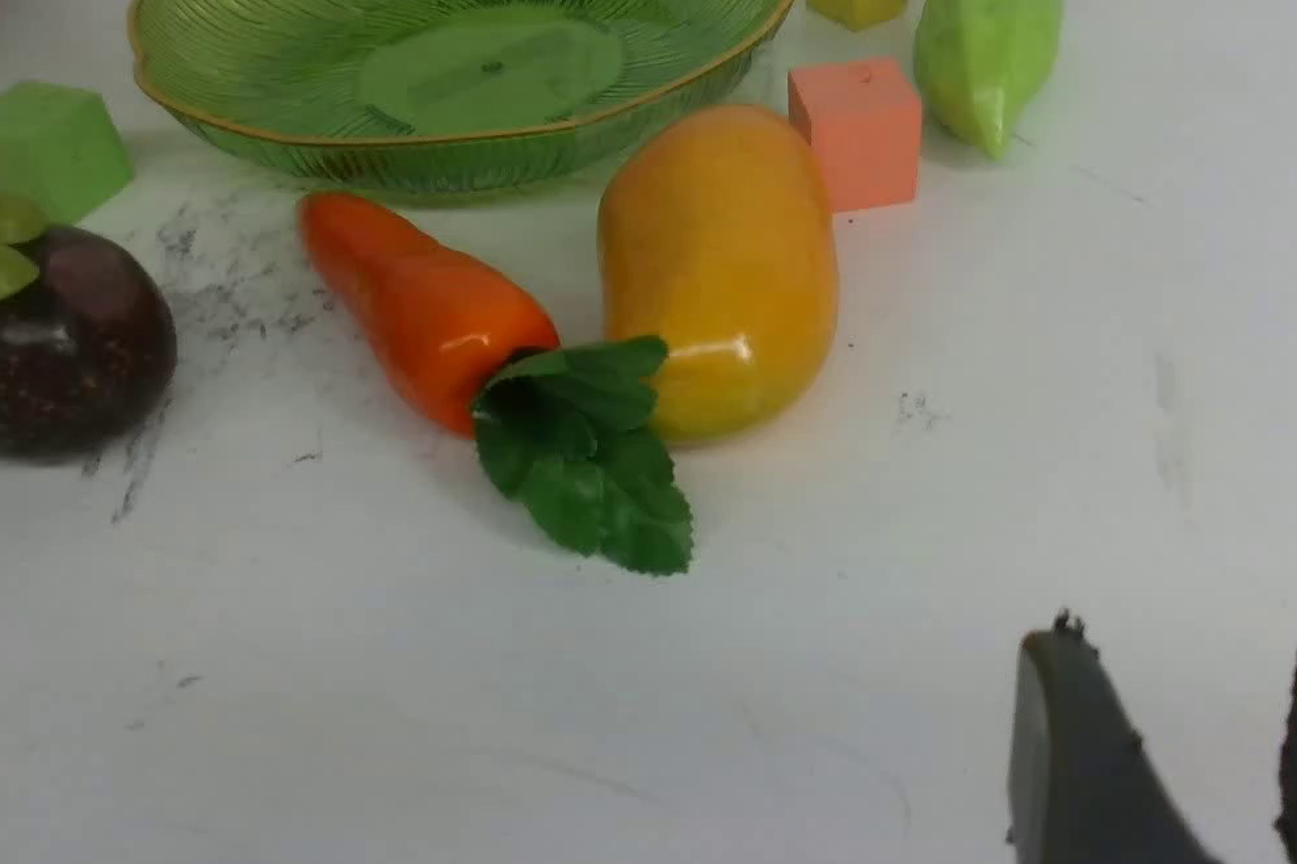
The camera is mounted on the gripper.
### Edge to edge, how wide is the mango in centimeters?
6.2cm.

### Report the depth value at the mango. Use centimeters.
28.9cm.

